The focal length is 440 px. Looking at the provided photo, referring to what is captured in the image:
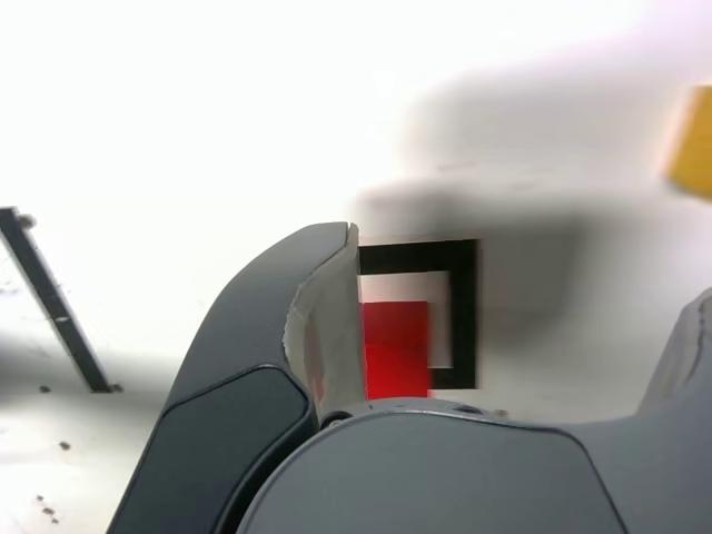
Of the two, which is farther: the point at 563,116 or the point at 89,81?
the point at 89,81

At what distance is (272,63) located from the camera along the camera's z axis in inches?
7.86

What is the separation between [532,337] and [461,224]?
85 millimetres

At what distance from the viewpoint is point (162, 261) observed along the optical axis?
0.858 feet

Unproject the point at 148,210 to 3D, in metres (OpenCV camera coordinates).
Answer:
(-0.116, -0.032, 0.246)

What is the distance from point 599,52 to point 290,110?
137 mm

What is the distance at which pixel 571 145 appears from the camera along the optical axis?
20.0cm

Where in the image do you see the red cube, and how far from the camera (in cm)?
(396,346), 22.3 cm

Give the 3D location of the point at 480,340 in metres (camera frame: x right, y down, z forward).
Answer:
(0.076, 0.044, 0.259)

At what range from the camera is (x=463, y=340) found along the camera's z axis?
0.261m

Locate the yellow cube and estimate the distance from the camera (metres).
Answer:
[691,139], 0.192 metres

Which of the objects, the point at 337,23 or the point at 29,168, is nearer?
the point at 337,23

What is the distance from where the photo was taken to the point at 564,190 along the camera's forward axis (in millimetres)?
210

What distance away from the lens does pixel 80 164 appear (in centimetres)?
23.8

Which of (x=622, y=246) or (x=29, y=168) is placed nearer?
(x=622, y=246)

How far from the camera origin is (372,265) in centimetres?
24.4

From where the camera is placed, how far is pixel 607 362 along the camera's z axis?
255 mm

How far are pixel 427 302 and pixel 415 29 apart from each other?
0.140 metres

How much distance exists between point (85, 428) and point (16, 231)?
0.177 metres
